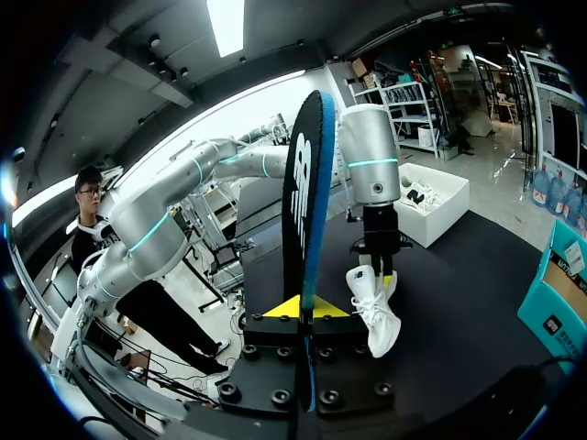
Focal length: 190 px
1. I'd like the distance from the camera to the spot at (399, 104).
The depth is 2828 millimeters.
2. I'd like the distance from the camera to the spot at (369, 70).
The depth is 3153 millimeters.
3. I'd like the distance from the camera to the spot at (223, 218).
The depth is 3972 millimeters.
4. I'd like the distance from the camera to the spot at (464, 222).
The depth is 568 millimeters.
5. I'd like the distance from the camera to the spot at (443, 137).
The depth is 2406 millimeters.
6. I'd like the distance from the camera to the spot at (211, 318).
The depth is 1781 millimeters.
